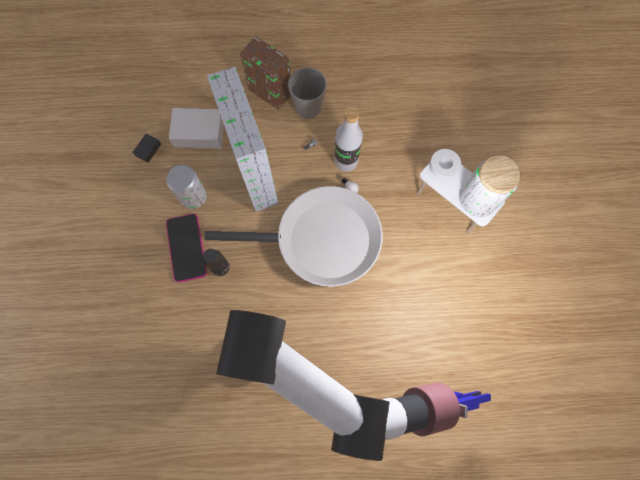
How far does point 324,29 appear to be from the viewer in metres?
1.362

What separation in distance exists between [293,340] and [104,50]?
91.9 cm

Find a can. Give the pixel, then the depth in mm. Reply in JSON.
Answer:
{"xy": [186, 186], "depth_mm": 1109}

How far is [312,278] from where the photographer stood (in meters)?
1.148

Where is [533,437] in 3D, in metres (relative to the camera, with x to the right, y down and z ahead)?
(0.459, 0.425, 1.083)

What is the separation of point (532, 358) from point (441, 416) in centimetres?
40.8

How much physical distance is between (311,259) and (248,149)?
0.347 m

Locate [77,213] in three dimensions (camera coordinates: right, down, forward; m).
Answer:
(-0.587, -0.064, 1.220)

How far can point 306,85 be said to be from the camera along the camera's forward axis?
4.139 feet

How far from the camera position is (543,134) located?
1278 mm

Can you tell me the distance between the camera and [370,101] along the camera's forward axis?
1303mm

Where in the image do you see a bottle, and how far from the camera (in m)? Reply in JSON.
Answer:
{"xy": [216, 262], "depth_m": 1.088}

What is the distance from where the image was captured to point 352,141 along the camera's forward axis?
1106mm

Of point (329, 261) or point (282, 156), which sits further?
point (282, 156)

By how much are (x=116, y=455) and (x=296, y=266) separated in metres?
0.557

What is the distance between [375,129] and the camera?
4.204 ft

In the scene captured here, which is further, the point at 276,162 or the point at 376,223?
the point at 276,162

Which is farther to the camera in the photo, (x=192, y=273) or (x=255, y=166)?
(x=192, y=273)

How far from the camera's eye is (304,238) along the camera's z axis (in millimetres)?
1199
